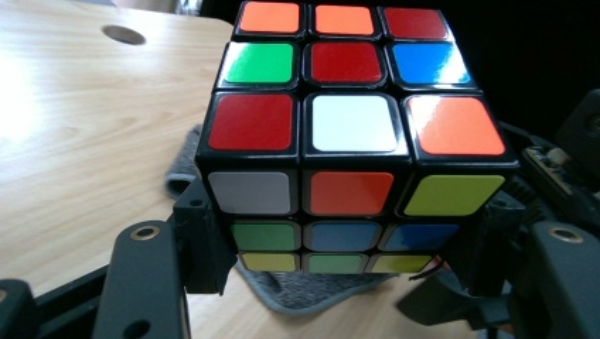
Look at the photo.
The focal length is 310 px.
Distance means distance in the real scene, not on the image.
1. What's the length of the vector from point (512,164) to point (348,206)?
3.5 cm
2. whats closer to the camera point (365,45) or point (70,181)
point (365,45)
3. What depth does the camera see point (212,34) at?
52.7 cm
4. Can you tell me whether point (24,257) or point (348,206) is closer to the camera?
point (348,206)
